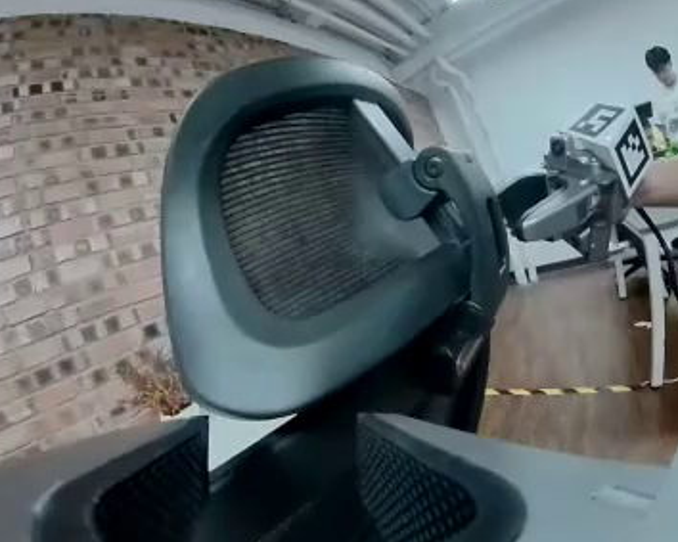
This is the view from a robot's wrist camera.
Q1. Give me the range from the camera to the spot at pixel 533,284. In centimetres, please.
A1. 290.5

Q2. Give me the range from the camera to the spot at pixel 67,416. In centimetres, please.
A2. 51.1

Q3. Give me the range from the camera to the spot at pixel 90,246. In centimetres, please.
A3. 64.8

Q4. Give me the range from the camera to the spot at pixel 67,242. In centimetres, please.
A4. 60.0

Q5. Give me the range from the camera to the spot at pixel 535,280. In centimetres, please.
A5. 295.9

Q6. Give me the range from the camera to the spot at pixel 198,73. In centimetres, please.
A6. 102.6

